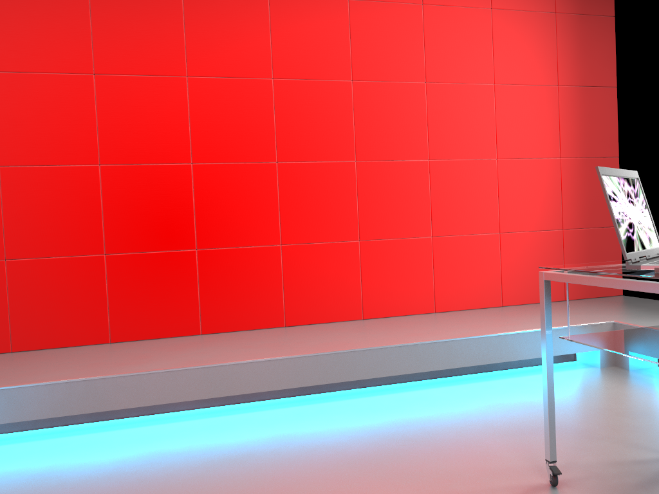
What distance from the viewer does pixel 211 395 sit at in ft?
8.44

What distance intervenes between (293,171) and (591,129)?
218 centimetres

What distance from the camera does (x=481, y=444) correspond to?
215 centimetres

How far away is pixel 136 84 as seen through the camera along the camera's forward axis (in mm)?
3214

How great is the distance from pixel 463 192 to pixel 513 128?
1.89 feet

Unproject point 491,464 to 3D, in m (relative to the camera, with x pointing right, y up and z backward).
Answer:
(0.56, -0.75, -1.97)

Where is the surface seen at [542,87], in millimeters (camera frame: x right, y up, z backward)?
(1461, 1094, -3920)

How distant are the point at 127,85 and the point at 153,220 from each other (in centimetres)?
77

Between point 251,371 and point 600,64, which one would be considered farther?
point 600,64

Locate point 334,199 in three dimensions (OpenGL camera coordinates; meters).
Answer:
(0.03, 0.30, -3.54)

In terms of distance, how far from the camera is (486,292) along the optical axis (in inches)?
151

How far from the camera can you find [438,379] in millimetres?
3073

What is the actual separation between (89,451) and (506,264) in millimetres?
2779

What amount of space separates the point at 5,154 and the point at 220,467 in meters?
2.10

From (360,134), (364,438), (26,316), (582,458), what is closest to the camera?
(582,458)

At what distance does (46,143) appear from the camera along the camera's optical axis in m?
3.10

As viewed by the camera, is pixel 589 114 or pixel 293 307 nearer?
pixel 293 307

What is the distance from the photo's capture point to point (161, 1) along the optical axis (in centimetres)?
324

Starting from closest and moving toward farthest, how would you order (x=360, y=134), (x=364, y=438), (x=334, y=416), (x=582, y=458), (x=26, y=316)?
1. (x=582, y=458)
2. (x=364, y=438)
3. (x=334, y=416)
4. (x=26, y=316)
5. (x=360, y=134)

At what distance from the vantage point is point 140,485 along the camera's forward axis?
1.93 meters

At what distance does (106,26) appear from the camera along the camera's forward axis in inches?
125

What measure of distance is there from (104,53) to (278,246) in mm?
1455

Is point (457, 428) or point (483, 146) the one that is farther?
point (483, 146)
